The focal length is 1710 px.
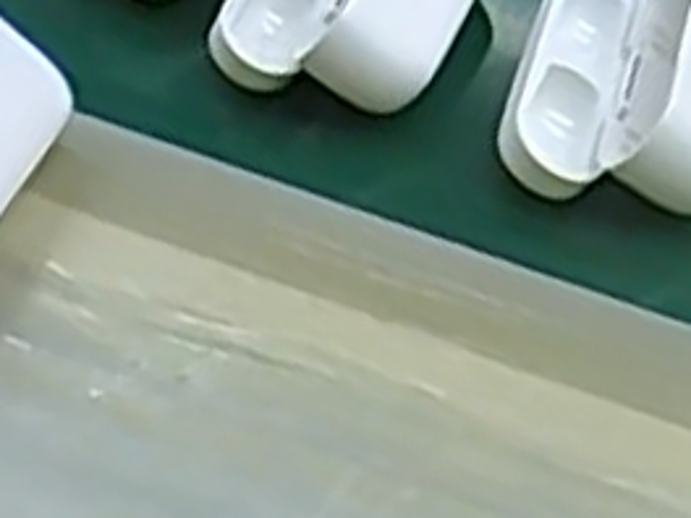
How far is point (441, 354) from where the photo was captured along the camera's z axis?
341 millimetres

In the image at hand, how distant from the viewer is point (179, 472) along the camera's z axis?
319 mm

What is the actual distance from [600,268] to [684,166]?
4.2cm

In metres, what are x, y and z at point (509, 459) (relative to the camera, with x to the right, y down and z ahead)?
(0.030, 0.037, 0.317)

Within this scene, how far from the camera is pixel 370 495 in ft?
1.02

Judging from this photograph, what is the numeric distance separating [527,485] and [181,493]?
2.48 inches

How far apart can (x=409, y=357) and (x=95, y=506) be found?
68 mm

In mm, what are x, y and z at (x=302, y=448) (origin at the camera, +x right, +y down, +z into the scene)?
(-8, 35, 320)

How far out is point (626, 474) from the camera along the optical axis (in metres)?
0.31

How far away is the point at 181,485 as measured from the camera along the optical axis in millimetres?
317

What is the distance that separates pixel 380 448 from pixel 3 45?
12.1cm

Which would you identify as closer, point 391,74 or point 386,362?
point 386,362

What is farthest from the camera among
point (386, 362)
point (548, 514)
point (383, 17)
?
point (383, 17)

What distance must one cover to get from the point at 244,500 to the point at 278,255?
0.231ft

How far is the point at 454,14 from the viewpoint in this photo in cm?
39.3

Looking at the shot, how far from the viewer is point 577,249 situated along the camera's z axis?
1.275 feet

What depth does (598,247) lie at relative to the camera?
0.39 m

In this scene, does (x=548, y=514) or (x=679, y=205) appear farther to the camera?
(x=679, y=205)

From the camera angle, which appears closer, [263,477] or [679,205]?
[263,477]

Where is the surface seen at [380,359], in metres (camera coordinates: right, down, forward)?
(0.007, 0.020, 0.340)

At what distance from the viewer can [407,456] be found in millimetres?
318

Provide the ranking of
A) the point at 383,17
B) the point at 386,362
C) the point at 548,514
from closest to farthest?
the point at 548,514, the point at 386,362, the point at 383,17
